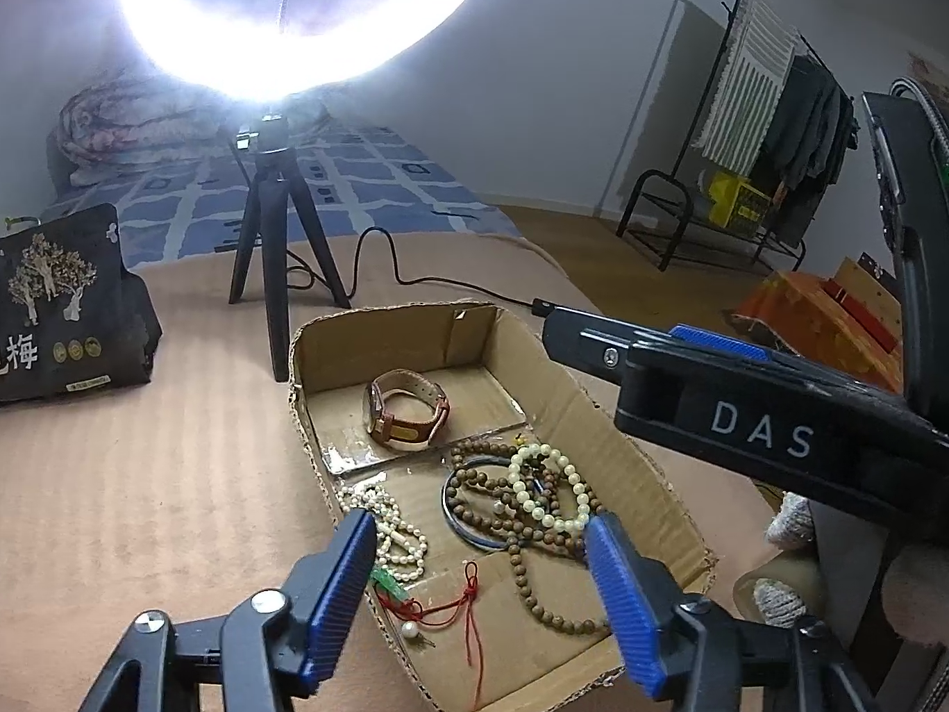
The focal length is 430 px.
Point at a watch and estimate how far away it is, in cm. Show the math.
Location: (382, 426)
Edge pixels: (363, 407), (449, 407)
Apparent span = 449 − 363 = 86 px
True span ≈ 5.6 cm
Depth = focal length × true span / apparent span = 430 × 5.6 / 86 = 28.0 cm
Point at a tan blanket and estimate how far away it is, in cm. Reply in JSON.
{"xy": [174, 492], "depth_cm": 21.6}
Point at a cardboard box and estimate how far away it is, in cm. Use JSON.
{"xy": [506, 392], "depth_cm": 33.9}
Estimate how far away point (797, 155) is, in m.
1.328
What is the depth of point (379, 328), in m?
0.294
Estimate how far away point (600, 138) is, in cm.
162.2
